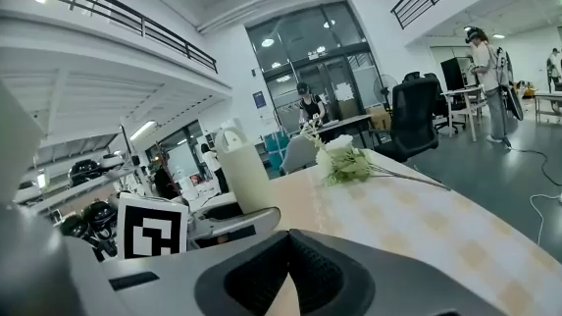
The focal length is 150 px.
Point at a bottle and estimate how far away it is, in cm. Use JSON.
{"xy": [242, 179], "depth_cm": 20.3}
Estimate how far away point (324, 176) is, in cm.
41.9
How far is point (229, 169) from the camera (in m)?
0.202
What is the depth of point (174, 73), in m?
1.878
